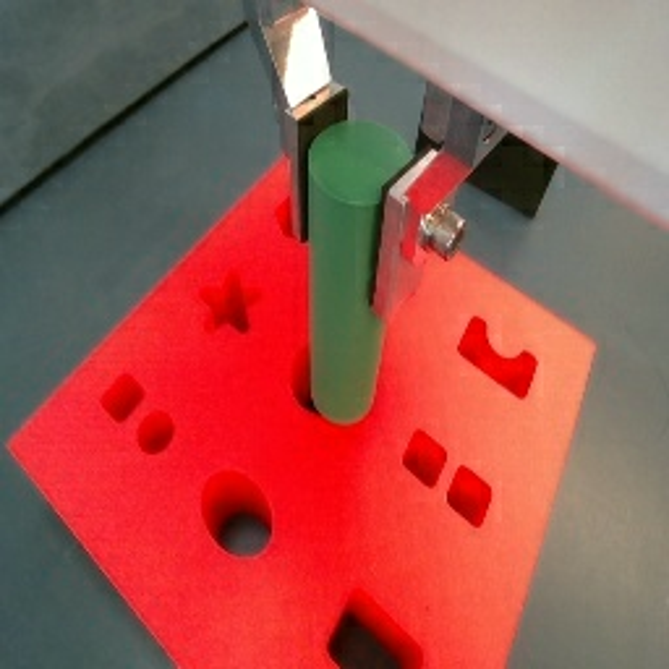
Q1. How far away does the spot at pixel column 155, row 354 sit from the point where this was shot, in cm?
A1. Estimated at 22.4 centimeters.

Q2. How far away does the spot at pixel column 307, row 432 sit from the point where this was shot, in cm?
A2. Estimated at 20.8 centimeters.

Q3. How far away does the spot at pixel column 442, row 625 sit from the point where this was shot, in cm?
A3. Estimated at 17.1 centimeters.

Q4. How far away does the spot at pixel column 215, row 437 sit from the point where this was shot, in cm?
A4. Estimated at 20.4 centimeters.

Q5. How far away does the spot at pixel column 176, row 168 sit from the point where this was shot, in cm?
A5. Estimated at 36.7 centimeters.

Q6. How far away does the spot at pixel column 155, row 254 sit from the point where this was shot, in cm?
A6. Estimated at 32.2 centimeters.

